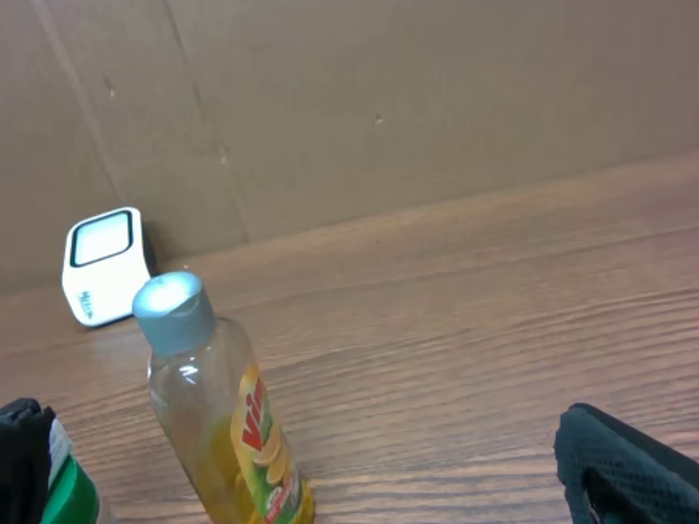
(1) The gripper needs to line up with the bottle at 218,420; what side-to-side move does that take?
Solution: 1.7 in to the left
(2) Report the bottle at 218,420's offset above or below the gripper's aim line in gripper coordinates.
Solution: 3.6 in down
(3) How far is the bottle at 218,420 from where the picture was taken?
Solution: 8.7 in
